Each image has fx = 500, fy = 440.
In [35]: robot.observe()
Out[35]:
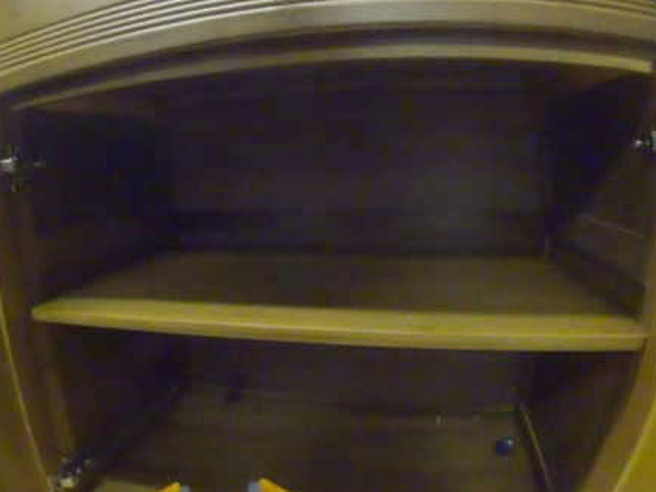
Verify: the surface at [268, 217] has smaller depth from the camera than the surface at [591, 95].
no
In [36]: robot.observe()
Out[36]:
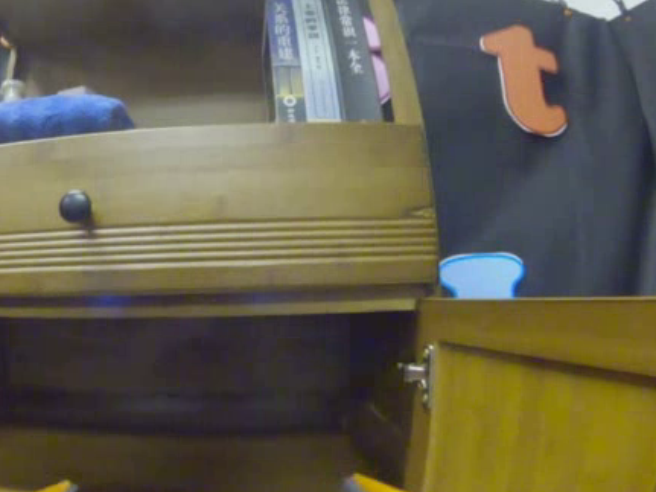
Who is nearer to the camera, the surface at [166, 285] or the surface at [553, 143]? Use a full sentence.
Between the surface at [553, 143] and the surface at [166, 285], the nearer to the camera turns out to be the surface at [166, 285].
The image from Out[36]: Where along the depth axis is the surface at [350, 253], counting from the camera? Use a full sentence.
The distance from the camera to the surface at [350, 253] is 36.3 cm.
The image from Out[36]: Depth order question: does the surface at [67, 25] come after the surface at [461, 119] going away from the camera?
no
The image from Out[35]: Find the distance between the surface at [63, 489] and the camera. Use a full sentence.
From the lens, the surface at [63, 489] is about 41.1 cm away.
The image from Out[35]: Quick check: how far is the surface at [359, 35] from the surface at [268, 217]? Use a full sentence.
distance from the surface at [359, 35] to the surface at [268, 217] is roughly 36.5 cm
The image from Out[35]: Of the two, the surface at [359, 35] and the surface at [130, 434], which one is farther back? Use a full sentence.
In terms of distance to the camera, between the surface at [359, 35] and the surface at [130, 434] the larger belongs to the surface at [130, 434].
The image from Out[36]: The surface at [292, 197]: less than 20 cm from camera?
no
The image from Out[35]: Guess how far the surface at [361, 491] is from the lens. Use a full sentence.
The z-distance from the camera to the surface at [361, 491] is 51.4 cm.
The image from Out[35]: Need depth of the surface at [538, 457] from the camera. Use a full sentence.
The depth of the surface at [538, 457] is 53.6 cm.
